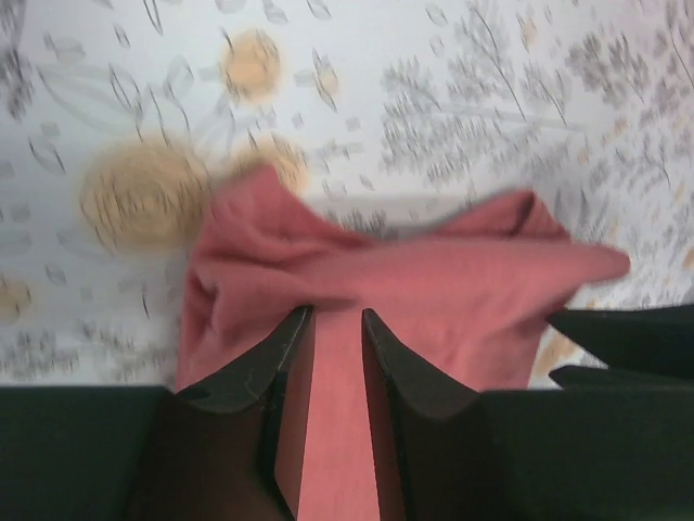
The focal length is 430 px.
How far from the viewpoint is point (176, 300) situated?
0.515 ft

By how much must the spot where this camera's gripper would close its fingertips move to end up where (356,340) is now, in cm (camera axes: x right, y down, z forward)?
(0.9, 1.6, 4.3)

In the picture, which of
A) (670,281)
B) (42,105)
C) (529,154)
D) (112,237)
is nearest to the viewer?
(42,105)

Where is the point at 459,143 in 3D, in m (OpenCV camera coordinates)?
(0.059, -0.059, 0.207)

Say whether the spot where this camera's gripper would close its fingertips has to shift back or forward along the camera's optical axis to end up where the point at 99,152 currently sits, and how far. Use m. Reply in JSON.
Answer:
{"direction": "back", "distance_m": 0.025}

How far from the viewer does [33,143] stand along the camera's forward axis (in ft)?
0.376

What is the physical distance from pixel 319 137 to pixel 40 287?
10.7 cm

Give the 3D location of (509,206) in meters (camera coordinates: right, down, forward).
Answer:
(0.097, -0.033, 0.240)

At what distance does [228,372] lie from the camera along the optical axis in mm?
87

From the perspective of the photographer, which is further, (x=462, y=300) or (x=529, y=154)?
(x=529, y=154)

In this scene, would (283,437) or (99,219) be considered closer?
(283,437)

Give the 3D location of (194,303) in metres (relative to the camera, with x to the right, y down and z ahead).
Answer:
(-0.048, 0.013, 0.143)

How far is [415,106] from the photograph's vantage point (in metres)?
0.183

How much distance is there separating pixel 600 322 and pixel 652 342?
3.0cm

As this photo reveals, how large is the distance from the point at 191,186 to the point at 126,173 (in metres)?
0.020

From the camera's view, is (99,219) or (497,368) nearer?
(99,219)

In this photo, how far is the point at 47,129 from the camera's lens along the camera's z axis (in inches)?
4.53

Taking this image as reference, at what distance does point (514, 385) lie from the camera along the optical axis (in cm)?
29.0

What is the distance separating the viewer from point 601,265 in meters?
0.231

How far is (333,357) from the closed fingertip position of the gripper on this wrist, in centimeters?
4.9

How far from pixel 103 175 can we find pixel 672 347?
0.278 m

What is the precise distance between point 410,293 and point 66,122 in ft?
0.421

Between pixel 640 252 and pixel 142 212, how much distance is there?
1.464 feet

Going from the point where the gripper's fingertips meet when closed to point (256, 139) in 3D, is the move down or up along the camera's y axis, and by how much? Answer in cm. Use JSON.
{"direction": "up", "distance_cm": 6.2}

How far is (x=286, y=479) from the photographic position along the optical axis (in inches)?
3.00

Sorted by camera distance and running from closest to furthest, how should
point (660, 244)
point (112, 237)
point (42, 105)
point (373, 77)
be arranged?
point (42, 105) < point (112, 237) < point (373, 77) < point (660, 244)

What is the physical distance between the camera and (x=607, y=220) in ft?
1.107
